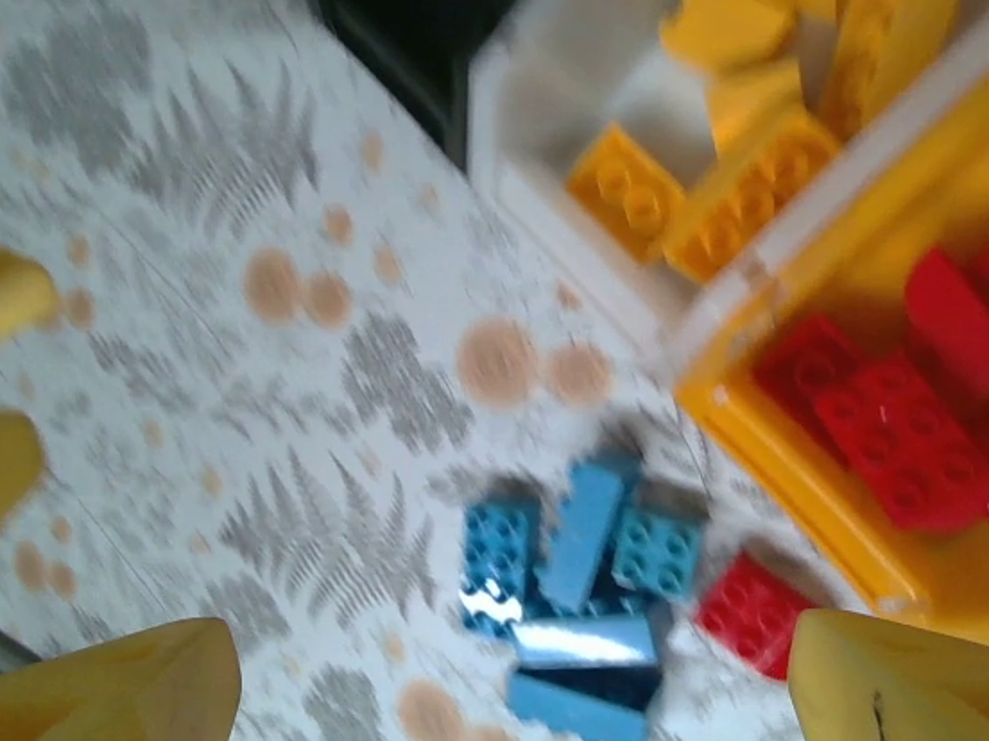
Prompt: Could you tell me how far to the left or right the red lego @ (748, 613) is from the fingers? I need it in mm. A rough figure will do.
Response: 95 right

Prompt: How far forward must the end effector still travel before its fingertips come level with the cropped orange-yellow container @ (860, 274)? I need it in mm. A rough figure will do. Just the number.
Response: 176

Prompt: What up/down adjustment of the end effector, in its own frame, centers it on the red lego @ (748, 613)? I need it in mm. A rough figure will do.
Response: 126 down

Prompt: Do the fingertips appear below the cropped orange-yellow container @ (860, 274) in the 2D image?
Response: yes

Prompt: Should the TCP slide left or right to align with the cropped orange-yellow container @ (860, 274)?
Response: right

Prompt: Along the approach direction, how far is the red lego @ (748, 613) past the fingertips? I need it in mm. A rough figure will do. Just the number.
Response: 138

